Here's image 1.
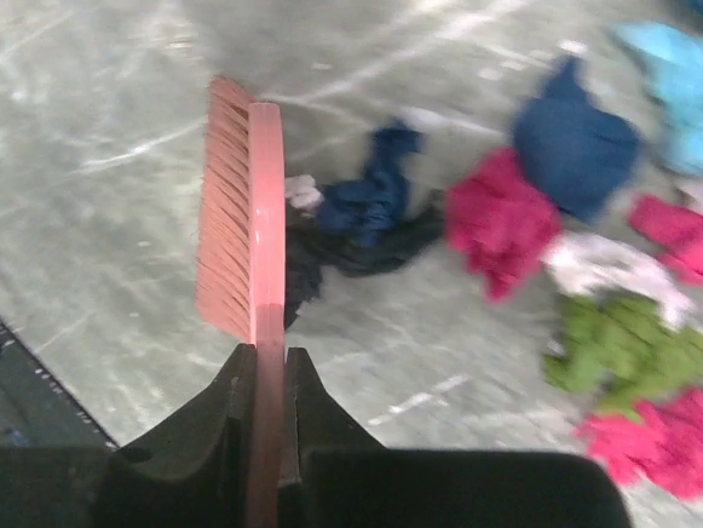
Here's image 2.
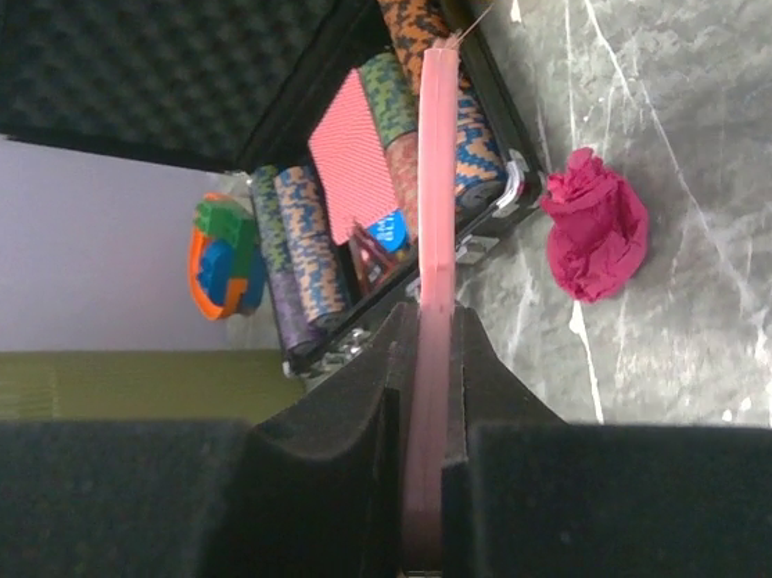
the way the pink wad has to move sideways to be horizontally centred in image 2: left.
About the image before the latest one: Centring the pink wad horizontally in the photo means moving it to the left.
